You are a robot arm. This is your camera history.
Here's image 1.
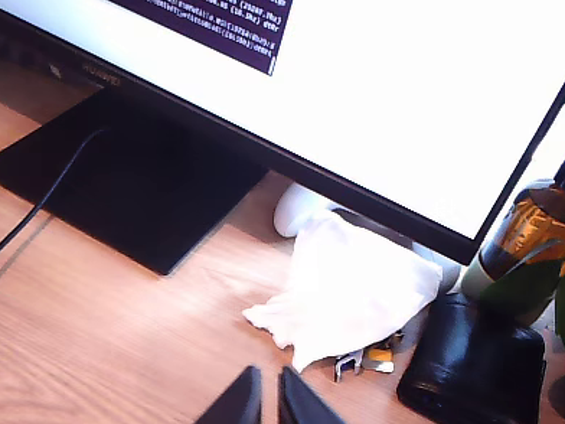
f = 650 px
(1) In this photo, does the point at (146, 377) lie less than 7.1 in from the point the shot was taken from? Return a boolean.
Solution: False
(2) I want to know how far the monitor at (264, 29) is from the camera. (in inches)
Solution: The camera is 15.4 in from the monitor at (264, 29).
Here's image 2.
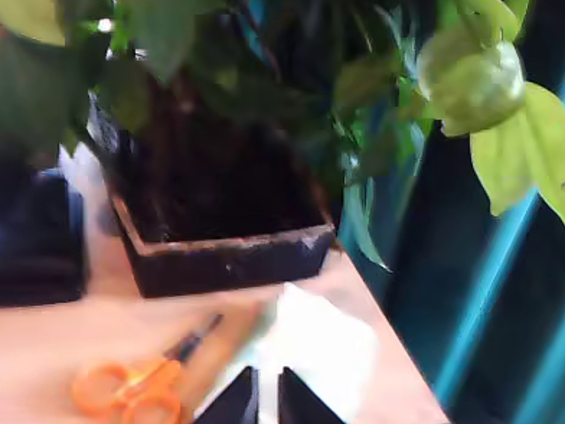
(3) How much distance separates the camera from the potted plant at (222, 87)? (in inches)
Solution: 13.0 in.
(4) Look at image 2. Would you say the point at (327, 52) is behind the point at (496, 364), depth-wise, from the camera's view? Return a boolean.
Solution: False
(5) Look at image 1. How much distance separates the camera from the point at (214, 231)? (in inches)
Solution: The camera is 21.2 in from the point at (214, 231).
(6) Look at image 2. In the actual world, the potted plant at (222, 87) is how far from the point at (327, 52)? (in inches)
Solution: The distance is about 2.9 in.
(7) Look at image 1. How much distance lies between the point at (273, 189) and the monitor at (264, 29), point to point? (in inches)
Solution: About 8.8 in apart.
